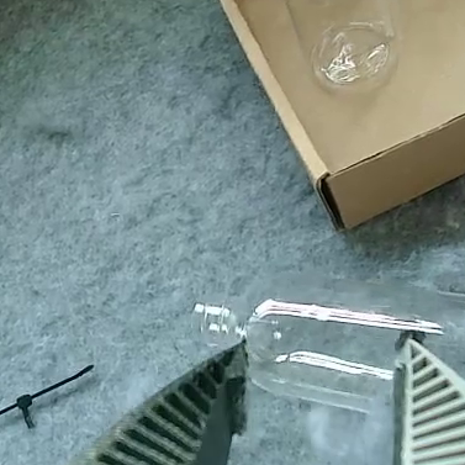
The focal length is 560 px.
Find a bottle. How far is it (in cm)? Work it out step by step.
Position in the image: (344, 20)
Edge pixels: (297, 35), (397, 35)
Apparent span = 397 - 297 = 100 px
Physical span ≈ 4.5 cm
Distance from the camera = focal length * physical span / apparent span = 560 * 4.5 / 100 = 25.2 cm
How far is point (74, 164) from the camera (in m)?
0.276
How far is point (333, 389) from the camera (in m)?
0.188
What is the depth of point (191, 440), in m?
0.102
